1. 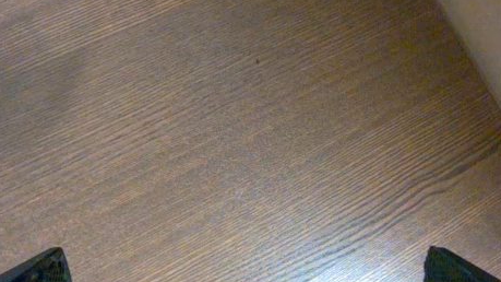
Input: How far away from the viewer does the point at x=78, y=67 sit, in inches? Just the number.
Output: 12.1
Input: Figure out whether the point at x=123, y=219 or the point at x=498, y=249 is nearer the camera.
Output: point at x=123, y=219
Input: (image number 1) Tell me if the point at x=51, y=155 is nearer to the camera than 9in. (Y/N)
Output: N
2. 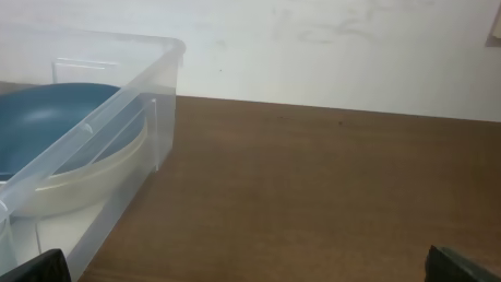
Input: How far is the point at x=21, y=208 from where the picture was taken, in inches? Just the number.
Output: 8.5
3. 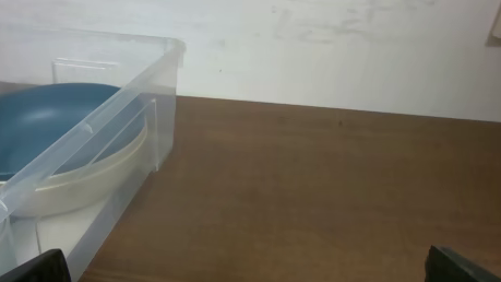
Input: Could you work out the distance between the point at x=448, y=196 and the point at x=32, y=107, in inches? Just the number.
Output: 20.0
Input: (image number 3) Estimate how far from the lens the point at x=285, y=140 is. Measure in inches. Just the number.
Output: 20.2
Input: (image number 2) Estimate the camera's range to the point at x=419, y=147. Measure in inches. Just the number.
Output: 20.6
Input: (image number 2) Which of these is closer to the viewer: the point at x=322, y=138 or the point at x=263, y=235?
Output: point at x=263, y=235
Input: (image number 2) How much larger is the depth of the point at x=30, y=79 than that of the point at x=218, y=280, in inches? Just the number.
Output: 6.7
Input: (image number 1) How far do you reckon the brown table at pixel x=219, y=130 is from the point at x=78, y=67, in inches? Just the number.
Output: 5.4
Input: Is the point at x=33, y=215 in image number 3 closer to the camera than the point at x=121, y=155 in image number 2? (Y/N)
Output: Y
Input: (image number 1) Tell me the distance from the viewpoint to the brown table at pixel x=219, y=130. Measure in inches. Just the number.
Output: 12.5
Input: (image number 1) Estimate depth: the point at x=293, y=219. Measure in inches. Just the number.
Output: 12.3
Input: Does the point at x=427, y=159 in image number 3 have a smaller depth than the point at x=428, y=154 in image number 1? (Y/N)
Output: N
